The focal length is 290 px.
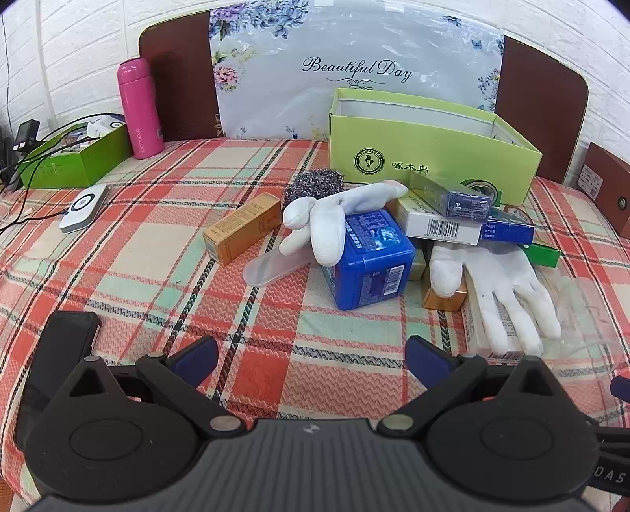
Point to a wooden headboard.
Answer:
[177,79]

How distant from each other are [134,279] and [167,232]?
70 millimetres

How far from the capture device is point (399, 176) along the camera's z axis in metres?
0.338

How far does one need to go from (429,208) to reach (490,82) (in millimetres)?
344

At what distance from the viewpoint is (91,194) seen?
13.05 inches

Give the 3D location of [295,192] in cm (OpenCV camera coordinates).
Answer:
(-1.5, -7.3, 28.1)

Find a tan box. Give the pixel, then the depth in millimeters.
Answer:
(244, 229), 259 millimeters

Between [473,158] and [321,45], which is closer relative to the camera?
[473,158]

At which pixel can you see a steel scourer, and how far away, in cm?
[317,183], 29.3 cm

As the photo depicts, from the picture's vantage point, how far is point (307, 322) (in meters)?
0.218

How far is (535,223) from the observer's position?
316 mm

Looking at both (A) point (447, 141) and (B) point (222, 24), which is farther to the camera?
(B) point (222, 24)

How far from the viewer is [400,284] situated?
21.6 cm

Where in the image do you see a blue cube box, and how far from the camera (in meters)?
(370, 260), 0.191 meters

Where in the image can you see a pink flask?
[140, 106]

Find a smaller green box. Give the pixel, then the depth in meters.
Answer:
(75,158), 0.348 meters

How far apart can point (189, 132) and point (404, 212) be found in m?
0.475

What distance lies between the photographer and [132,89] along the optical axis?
14.68 inches

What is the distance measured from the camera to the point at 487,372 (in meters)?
0.079

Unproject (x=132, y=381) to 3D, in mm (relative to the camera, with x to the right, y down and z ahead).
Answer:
(-59, 38, 78)

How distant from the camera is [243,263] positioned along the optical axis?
26.3 centimetres

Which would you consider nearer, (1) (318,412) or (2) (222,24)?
(1) (318,412)

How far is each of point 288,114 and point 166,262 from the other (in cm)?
34.2
